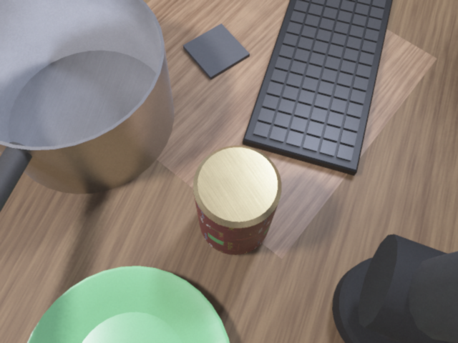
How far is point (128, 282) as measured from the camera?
0.410m

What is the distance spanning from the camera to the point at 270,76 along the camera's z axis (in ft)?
1.666

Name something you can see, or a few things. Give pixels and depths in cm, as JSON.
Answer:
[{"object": "can", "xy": [236, 198], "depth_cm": 34.5}]

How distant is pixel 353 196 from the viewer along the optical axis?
18.28 inches

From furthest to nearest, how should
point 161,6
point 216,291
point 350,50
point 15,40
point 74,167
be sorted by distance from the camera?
point 161,6, point 350,50, point 15,40, point 216,291, point 74,167

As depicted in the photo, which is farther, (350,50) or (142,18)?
(350,50)

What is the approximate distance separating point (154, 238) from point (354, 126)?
0.253m

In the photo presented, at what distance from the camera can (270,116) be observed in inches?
19.02

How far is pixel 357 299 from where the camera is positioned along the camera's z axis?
38.8 cm

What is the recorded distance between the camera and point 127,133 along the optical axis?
386 millimetres

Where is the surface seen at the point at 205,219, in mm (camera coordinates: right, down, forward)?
(-20, 41, 356)

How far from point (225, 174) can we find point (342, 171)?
175 millimetres

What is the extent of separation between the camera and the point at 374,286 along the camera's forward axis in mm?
323

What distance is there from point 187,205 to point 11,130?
0.729 ft

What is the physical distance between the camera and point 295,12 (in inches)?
21.41

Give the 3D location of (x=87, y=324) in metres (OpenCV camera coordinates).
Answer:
(-0.134, 0.145, 0.403)

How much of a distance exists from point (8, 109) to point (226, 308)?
335 millimetres

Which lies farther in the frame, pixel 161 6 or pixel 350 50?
pixel 161 6
